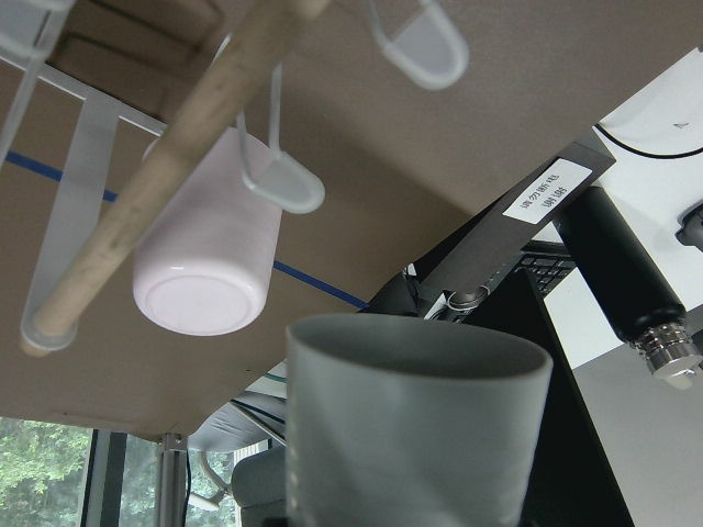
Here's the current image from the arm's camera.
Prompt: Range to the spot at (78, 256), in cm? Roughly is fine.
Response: about 18 cm

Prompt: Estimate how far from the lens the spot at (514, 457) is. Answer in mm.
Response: about 127 mm

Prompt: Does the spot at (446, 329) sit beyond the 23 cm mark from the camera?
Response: nope

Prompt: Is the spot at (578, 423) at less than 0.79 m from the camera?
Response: yep

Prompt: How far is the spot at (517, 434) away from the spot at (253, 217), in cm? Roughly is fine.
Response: about 14 cm

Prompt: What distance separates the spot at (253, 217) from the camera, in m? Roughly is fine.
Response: about 0.22 m

